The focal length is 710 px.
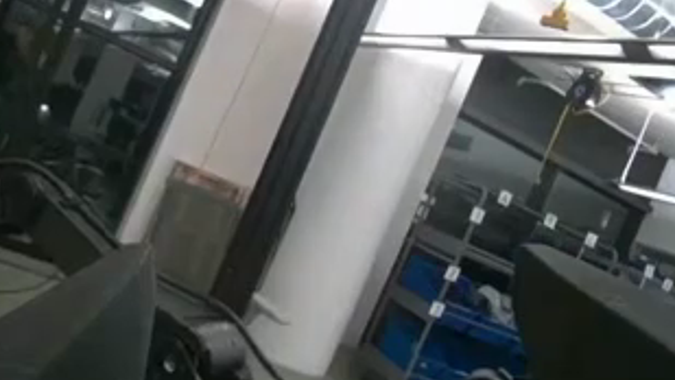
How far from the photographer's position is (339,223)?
458.4cm

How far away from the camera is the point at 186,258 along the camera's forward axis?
129.40 inches

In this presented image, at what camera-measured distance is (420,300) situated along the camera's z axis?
17.096 ft

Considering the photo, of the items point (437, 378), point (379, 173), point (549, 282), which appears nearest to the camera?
point (549, 282)

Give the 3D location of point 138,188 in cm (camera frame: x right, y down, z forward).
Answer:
(-133.4, -1.0, 465.5)

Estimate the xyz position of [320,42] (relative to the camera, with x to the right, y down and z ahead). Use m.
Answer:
(-0.020, -0.159, 0.755)

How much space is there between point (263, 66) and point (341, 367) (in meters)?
2.34

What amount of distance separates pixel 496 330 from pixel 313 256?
1666 mm

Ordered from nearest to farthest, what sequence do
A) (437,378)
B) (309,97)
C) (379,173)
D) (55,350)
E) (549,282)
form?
(55,350) → (549,282) → (309,97) → (379,173) → (437,378)

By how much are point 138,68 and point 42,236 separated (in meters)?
4.41

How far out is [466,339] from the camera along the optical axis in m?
5.35

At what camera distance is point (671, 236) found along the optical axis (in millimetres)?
5727

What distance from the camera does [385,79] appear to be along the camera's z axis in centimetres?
457.0

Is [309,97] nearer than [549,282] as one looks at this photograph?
No

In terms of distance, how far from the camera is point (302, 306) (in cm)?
457.1

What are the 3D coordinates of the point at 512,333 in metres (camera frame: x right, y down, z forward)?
(1.285, 1.055, 5.440)

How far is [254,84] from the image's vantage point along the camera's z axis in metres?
4.78

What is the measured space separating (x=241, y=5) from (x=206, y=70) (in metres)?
0.51

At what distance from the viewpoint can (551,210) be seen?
18.851ft

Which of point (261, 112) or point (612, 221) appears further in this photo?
point (612, 221)

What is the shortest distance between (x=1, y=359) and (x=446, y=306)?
5286mm

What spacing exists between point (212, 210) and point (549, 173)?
3.31 m

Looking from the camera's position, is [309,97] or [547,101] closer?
[309,97]
